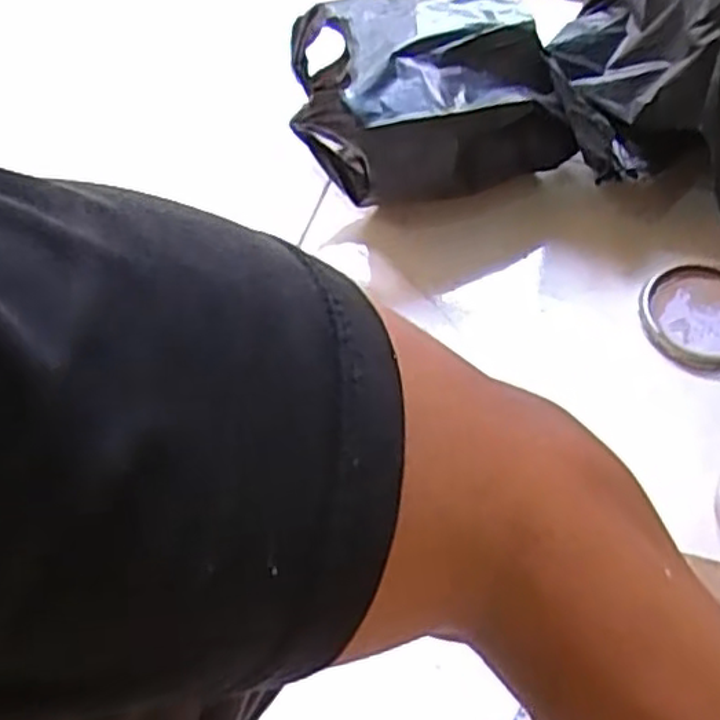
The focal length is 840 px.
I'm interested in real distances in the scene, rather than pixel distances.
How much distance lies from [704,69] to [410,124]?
0.23 metres

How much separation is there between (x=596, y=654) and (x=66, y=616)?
0.12 meters

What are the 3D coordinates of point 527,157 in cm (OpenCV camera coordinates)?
(14.4, -17.3, 70.2)

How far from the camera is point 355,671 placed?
0.54m

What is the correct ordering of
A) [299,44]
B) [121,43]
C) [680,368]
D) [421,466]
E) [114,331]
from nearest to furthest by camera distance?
[114,331], [421,466], [680,368], [299,44], [121,43]

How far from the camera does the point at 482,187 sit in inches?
28.27

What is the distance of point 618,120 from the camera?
689 mm

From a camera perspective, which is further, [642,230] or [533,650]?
[642,230]

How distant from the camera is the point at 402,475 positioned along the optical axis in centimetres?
17.7

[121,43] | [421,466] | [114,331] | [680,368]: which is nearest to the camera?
[114,331]

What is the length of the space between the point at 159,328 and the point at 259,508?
3.8 centimetres

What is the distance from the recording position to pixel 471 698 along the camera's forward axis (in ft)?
1.75

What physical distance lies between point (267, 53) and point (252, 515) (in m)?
1.11

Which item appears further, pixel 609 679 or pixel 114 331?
pixel 609 679

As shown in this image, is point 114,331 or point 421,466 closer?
point 114,331

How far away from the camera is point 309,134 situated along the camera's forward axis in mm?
674

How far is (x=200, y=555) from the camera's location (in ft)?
0.51

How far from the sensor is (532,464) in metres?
0.20

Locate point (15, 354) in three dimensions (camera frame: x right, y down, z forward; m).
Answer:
(-0.056, -0.001, 0.138)

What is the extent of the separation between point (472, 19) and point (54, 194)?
59.2 cm

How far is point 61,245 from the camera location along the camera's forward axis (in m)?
0.15

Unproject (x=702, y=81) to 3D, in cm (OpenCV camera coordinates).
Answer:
(27.1, -22.0, 64.0)

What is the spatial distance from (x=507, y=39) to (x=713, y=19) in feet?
0.54
